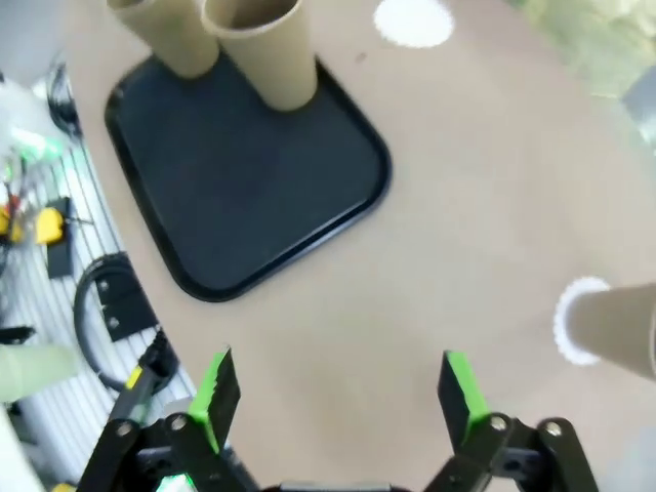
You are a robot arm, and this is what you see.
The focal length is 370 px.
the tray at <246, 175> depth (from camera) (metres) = 0.386
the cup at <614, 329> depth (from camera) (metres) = 0.241
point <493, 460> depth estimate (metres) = 0.073
